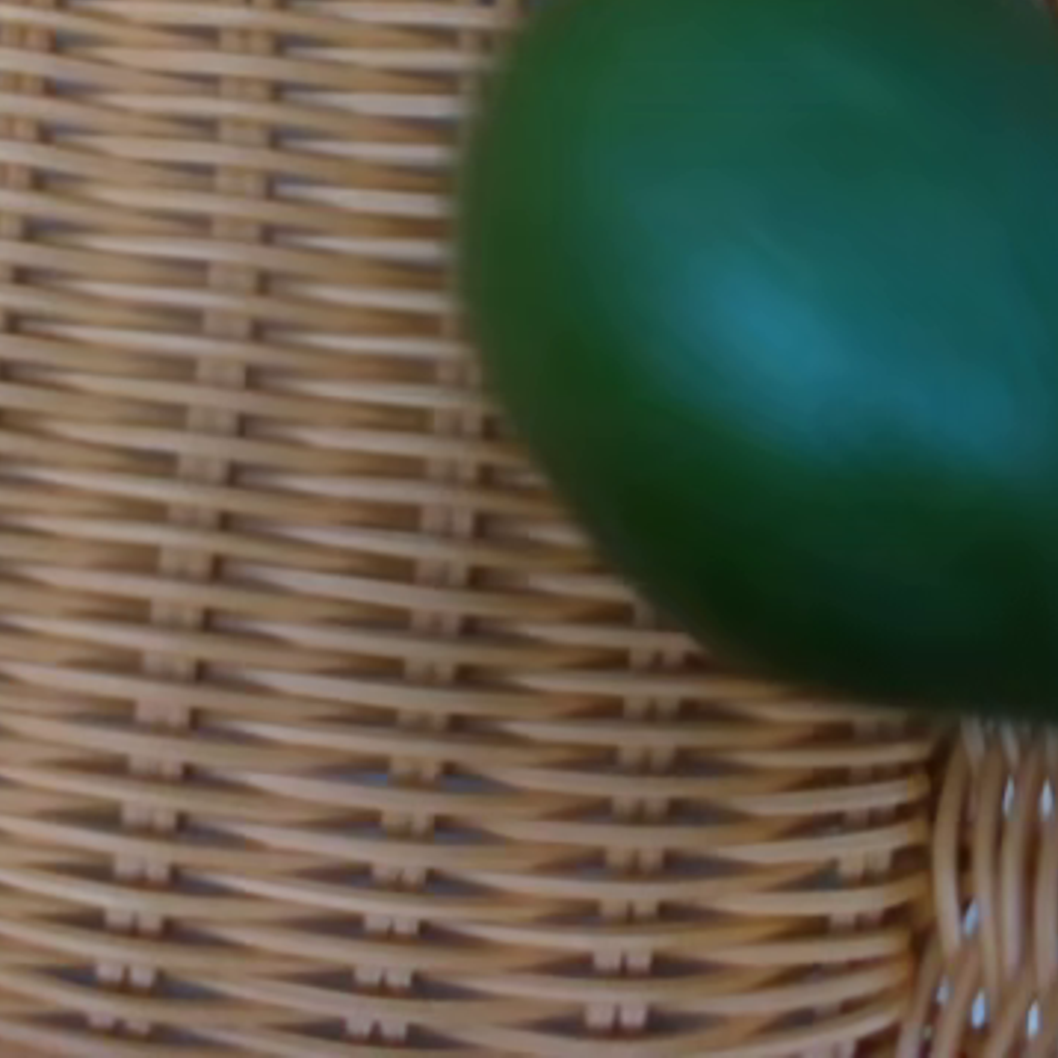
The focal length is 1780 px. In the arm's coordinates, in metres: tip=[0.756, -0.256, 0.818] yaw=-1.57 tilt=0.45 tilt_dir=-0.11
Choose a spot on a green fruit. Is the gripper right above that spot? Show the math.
Green fruit: pixel (849, 305)
Where the gripper would land: (441, 693)
Gap right in the image: about 0.029 m
Gap up in the image: about 0.036 m
Image right, in the arm's axes = (cos(yaw), sin(yaw)) = (cos(-1.57), sin(-1.57)) = (0.001, -1.000)
Image up, in the arm's axes = (-sin(yaw), cos(yaw)) = (1.000, 0.001)
Move = gap right * image right + gap up * image up = 0.029 * (0.001, -1.000) + 0.036 * (1.000, 0.001) = (0.036, -0.029) m
New position = tip + move = (0.756, -0.256) + (0.036, -0.029) = (0.792, -0.285) m
Length of the move = sqrt(0.036^2 + (-0.029)^2) = 0.046 m
Lined up (within 0.02 m)? 0.046 >= 0.02, so no
